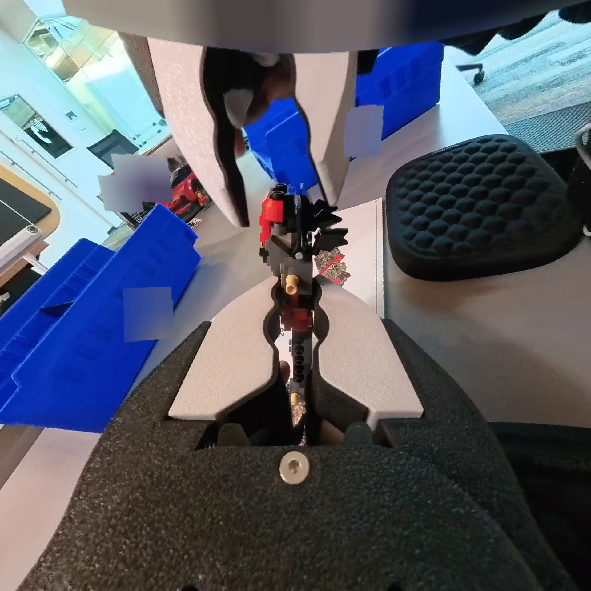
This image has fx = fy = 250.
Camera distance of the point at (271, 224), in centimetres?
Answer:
11.3 centimeters.
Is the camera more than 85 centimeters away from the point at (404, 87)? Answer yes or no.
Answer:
No.
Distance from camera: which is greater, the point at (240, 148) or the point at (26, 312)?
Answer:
The point at (26, 312).
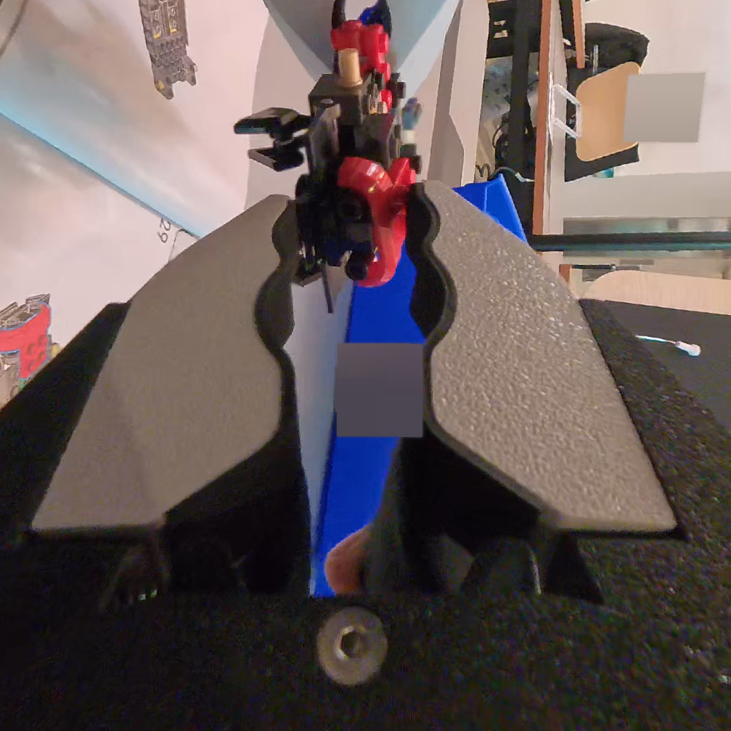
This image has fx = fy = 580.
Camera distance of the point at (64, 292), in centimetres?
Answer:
19.2 centimeters.
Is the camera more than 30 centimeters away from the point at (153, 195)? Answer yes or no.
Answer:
No.
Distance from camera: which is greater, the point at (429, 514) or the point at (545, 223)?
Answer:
The point at (545, 223).
